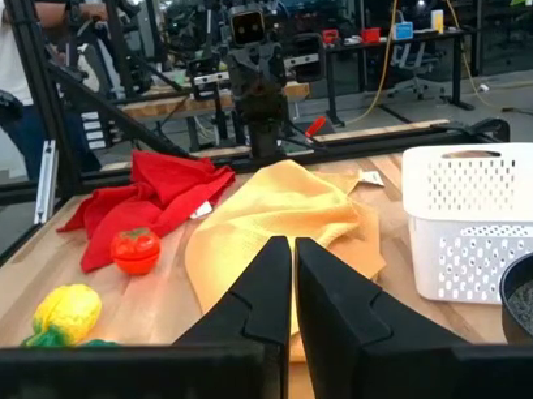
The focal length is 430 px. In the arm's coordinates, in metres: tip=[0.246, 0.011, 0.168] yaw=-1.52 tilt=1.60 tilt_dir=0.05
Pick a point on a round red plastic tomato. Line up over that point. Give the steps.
Round red plastic tomato: at (137, 244)
Where the gripper would land: below the picture
Offset right in the picture ~ -0.166 m
Offset up in the picture ~ 0.320 m
Picture right, in the arm's axes = (cos(yaw), sin(yaw)) = (cos(-1.52), sin(-1.52)) = (0.051, -0.999)
Picture up, in the arm's axes = (-sin(yaw), cos(yaw)) = (0.999, 0.051)
Move = offset right * picture right + offset up * picture up = -0.166 * (0.051, -0.999) + 0.320 * (0.999, 0.051) = (0.311, 0.182) m
Goal = tip + move = (0.246, 0.011) + (0.311, 0.182) = (0.557, 0.193) m
Length of the move = sqrt(0.311**2 + 0.182**2) = 0.360 m
Lined up to begin with (within 0.02 m)? 0.360 >= 0.02, so no
